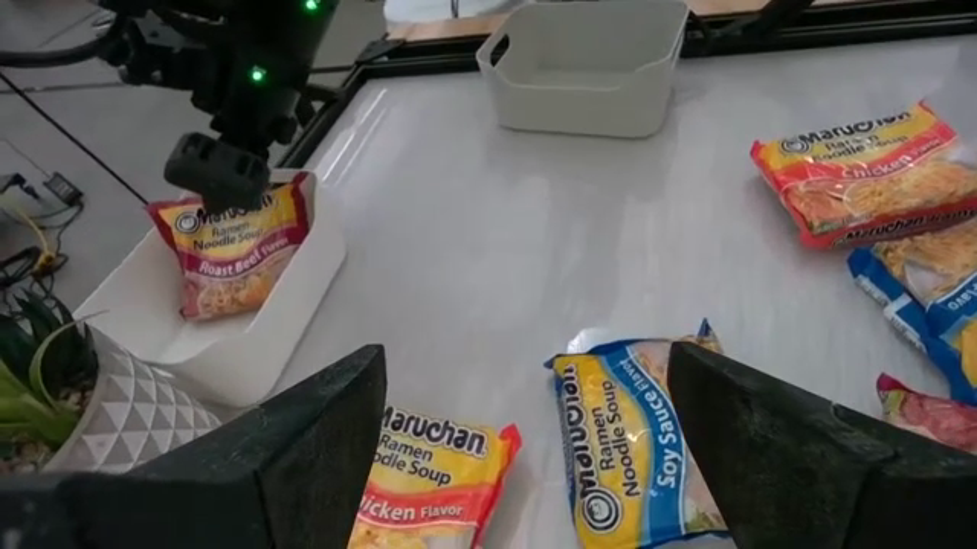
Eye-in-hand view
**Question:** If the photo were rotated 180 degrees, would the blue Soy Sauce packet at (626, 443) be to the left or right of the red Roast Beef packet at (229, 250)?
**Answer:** left

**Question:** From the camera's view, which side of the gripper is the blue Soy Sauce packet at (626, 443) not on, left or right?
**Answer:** left

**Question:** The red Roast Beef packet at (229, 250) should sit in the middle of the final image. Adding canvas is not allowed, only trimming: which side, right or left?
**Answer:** right

